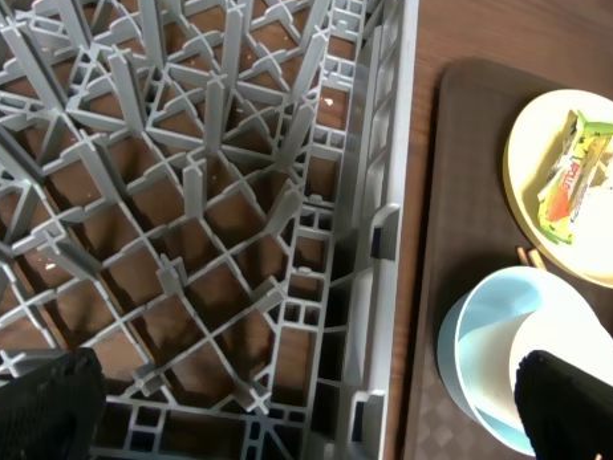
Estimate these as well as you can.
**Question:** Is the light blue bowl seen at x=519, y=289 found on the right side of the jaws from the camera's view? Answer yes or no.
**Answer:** yes

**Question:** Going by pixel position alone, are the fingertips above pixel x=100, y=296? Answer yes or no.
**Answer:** no

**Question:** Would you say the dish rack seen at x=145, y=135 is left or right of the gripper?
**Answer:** left

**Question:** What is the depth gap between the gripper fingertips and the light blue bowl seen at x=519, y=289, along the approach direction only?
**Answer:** 18.8 centimetres

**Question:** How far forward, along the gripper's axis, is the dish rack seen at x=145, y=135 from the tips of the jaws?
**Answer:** 22.6 centimetres

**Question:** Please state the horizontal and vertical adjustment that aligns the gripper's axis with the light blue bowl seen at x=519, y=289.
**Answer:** right by 15.5 centimetres, then down by 10.9 centimetres

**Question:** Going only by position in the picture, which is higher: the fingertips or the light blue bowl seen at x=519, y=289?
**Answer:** the light blue bowl seen at x=519, y=289

